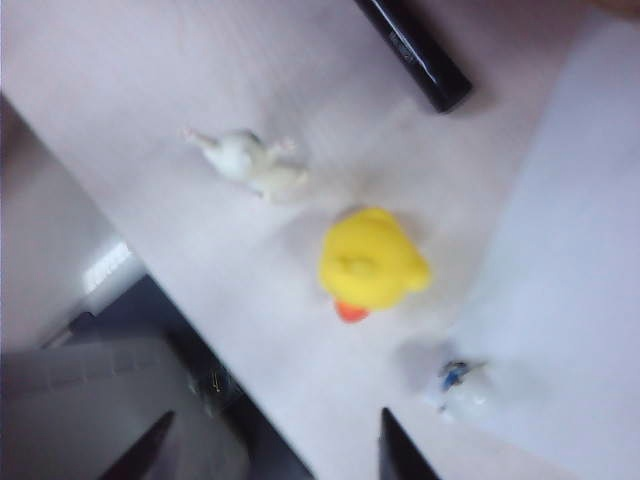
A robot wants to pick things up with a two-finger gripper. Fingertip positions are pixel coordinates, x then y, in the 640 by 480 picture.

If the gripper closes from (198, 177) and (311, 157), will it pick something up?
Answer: Yes

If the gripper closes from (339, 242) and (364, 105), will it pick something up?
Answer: No

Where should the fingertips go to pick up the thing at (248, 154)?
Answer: [[249, 211], [253, 124]]

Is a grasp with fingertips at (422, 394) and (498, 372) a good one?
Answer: Yes

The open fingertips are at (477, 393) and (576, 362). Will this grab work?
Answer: No

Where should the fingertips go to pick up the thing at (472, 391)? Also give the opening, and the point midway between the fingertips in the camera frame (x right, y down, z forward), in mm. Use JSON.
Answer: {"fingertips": [[421, 405], [499, 357]], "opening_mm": 38, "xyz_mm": [56, 60, 192]}

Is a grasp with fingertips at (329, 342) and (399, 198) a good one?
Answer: Yes

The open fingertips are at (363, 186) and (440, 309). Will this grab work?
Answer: Yes

